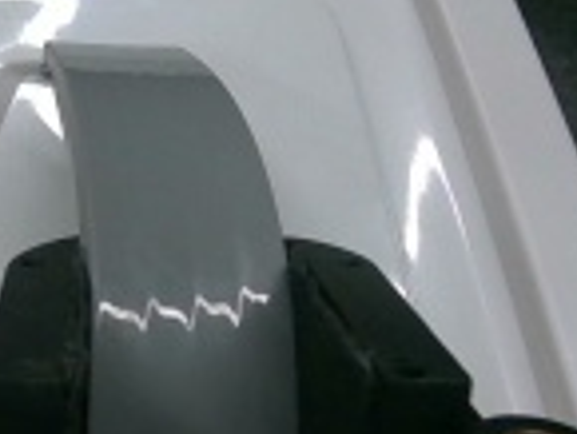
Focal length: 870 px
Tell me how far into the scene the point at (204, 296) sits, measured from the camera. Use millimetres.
Approximately 94 mm
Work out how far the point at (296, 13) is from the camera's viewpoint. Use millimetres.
Approximately 252 mm
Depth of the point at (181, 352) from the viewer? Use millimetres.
Approximately 90 mm
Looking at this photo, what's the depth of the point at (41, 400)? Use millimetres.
Approximately 72 mm
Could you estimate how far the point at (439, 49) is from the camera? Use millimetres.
Approximately 250 mm
